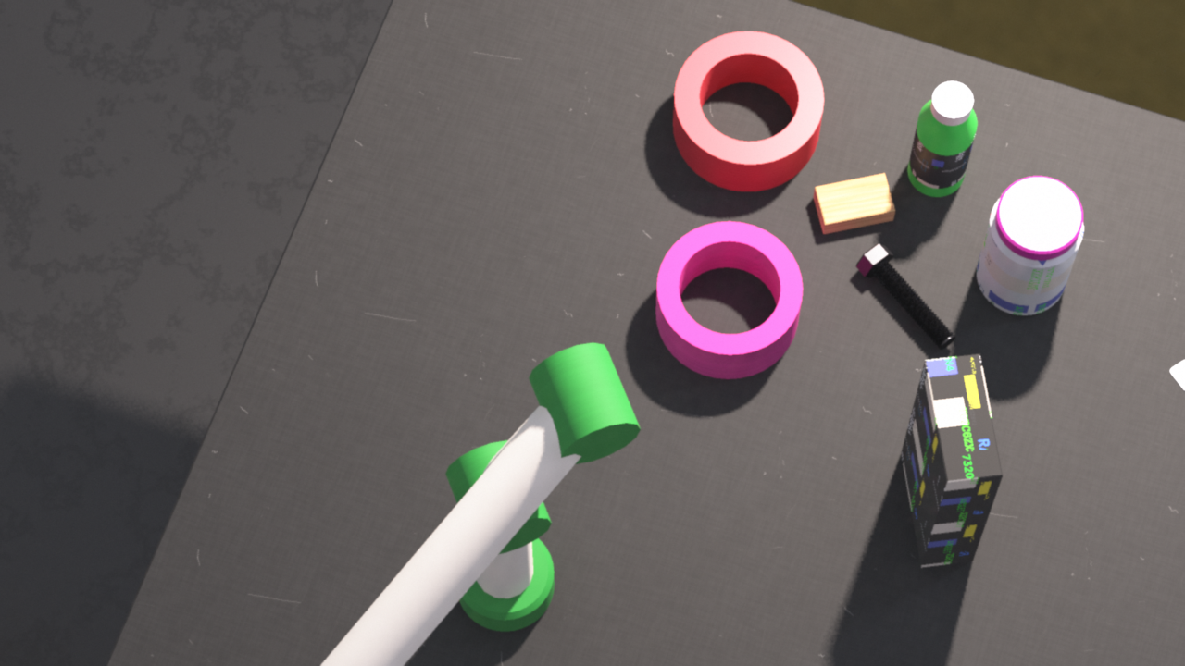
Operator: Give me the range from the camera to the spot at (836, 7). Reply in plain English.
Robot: Depth: 3.18 meters.
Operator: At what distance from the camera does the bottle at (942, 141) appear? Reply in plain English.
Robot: The bottle at (942, 141) sits about 2.31 meters away.
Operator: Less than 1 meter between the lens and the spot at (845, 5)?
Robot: no
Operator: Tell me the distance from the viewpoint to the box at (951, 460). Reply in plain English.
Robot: It's roughly 2.11 meters from the lens.
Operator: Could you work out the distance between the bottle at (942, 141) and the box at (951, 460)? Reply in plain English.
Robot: Estimated: 0.30 meters.
